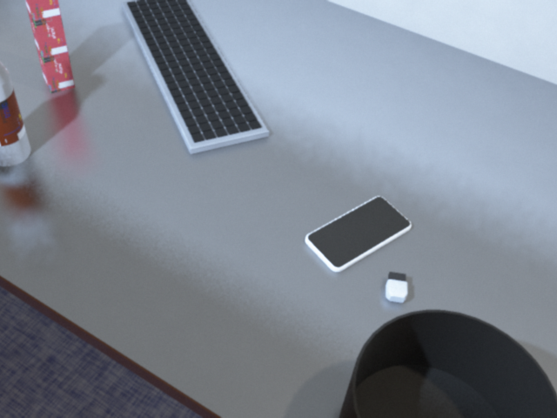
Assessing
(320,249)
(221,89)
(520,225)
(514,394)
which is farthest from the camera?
(221,89)

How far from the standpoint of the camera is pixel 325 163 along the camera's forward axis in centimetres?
96.7

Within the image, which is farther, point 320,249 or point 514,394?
point 320,249

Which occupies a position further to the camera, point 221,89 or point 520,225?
point 221,89

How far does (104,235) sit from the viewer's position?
33.01 inches

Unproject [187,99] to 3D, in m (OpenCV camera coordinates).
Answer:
(-0.148, -0.178, 1.015)

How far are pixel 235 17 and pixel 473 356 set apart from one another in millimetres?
801

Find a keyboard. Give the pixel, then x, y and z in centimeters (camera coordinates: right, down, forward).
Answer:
[193,75], at (-14.4, -22.7, 105.9)

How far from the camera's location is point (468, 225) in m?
0.91

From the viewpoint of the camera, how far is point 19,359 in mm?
1504

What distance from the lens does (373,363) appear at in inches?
27.89

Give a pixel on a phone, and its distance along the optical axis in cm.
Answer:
(358, 233), 86.8 cm

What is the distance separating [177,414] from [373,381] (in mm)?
848

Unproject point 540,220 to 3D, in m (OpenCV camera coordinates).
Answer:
(0.380, 0.017, 0.925)

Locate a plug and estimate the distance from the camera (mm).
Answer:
(396, 287), 802 mm

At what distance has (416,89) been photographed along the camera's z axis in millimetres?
1111

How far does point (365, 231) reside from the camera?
2.861 feet

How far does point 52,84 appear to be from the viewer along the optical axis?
101.3 centimetres

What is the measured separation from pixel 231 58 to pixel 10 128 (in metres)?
0.42

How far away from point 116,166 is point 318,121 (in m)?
0.34
